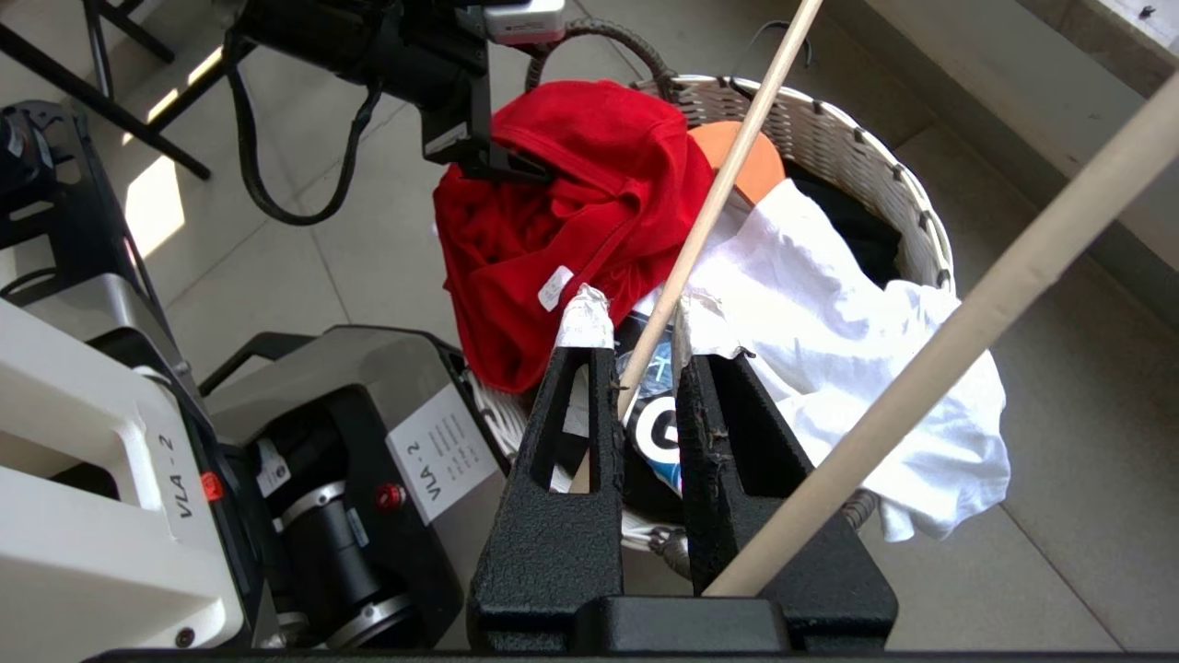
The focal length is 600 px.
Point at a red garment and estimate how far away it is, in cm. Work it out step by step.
Position in the image: (600, 224)
Endpoints: (452, 297), (685, 121)
Span in the image = √((685 − 452)² + (297 − 121)²) = 292 px
Physical span ≈ 20.8 cm
Distance = focal length × physical span ÷ span in the image = 600 × 20.8 ÷ 292 = 42.7 cm
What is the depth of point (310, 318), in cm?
101.6
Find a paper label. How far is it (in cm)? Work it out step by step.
Position in the image: (436, 443)
Endpoints: (416, 410), (462, 495)
Span in the image = √((462 − 416)² + (495 − 410)²) = 97 px
Physical span ≈ 9.7 cm
Distance = focal length × physical span ÷ span in the image = 600 × 9.7 ÷ 97 = 60.0 cm
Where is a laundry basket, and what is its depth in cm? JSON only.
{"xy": [816, 134], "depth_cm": 44.6}
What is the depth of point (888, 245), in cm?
44.0
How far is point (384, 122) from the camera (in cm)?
106.5
